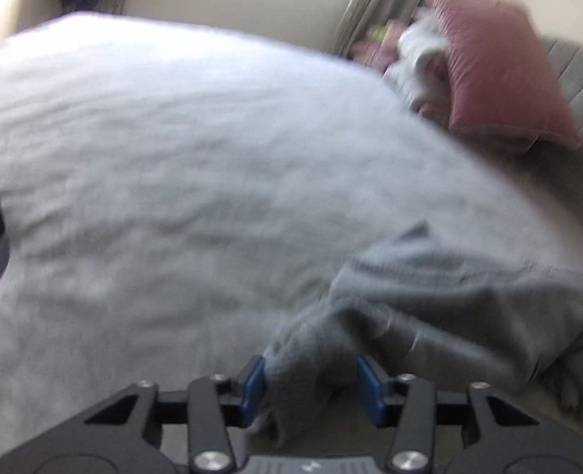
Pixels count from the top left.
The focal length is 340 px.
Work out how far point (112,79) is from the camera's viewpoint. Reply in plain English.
Point (112,79) has a depth from the camera of 47.8cm.
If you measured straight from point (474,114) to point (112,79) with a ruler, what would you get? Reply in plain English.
From point (474,114) to point (112,79) it is 83.5cm.
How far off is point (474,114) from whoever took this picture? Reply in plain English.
Point (474,114) sits 76.2cm from the camera.
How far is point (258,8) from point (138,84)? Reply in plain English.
The segment joining point (258,8) and point (138,84) has a length of 189.7cm.
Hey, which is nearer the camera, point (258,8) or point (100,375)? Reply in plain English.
In the depth comparison of point (258,8) and point (100,375), the closer one is point (100,375).
